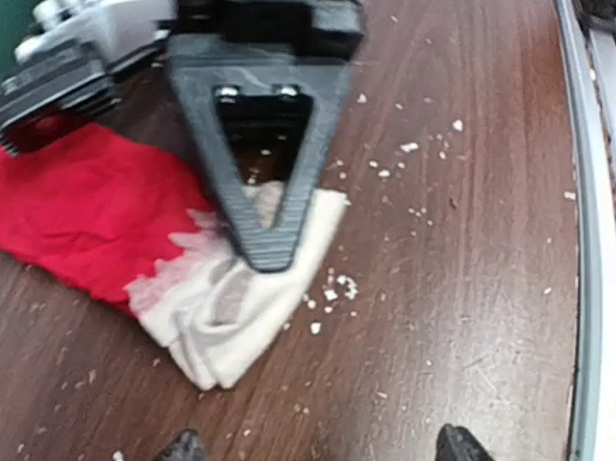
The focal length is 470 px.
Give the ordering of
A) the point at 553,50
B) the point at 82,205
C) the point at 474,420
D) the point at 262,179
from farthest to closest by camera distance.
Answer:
the point at 553,50 → the point at 262,179 → the point at 82,205 → the point at 474,420

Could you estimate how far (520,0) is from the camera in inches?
12.54

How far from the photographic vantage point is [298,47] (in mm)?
162

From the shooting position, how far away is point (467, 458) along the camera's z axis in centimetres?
7.8

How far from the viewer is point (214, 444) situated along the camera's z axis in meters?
0.152

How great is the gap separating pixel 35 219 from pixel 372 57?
205 millimetres

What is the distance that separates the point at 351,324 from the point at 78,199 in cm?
12.7

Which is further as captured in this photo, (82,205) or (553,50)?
(553,50)

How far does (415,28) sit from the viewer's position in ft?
0.945

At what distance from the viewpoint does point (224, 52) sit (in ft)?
0.515

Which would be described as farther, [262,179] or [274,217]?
[262,179]

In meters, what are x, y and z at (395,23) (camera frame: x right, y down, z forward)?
(0.058, -0.137, 0.290)

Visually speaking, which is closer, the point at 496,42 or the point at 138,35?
the point at 138,35

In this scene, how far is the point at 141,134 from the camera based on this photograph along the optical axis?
0.235 m

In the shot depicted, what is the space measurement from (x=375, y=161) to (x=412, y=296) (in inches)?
2.83

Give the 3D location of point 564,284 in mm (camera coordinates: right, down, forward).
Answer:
(111, 24, 185)

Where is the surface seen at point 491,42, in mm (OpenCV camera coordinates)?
(122, -124, 282)

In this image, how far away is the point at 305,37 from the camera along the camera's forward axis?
155 mm

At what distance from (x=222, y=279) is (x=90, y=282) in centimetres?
5.7

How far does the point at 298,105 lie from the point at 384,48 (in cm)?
13.3

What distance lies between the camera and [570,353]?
6.60 inches

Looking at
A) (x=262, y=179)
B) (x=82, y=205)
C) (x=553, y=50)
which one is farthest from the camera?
(x=553, y=50)

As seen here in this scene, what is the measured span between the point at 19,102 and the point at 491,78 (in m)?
0.248
